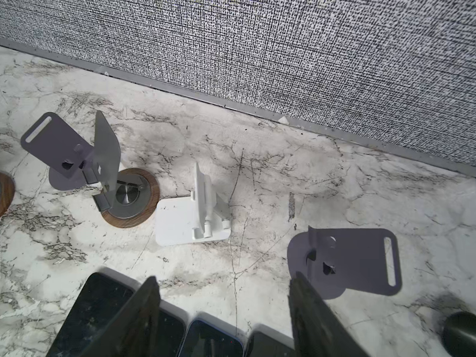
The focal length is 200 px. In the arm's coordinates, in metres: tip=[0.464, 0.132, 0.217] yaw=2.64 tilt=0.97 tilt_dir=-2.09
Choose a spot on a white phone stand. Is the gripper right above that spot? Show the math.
White phone stand: pixel (188, 218)
Spot straight below the gripper: (212, 289)
Offset right in the picture ≈ -0.037 m
Offset up in the picture ≈ 0.090 m
Picture right, in the arm's axes = (cos(yaw), sin(yaw)) = (cos(2.64), sin(2.64)) = (-0.877, 0.481)
Picture up, in the arm's axes = (-sin(yaw), cos(yaw)) = (-0.481, -0.877)
Move = offset right × picture right + offset up × picture up = -0.037 × (-0.877, 0.481) + 0.090 × (-0.481, -0.877) = (-0.011, -0.097) m
Target = tip + move = (0.464, 0.132) + (-0.011, -0.097) = (0.453, 0.035) m
Length of the move = √((-0.011)² + (-0.097)²) = 0.098 m
Lined up (within 0.02 m)? 0.098 ≥ 0.02, so no
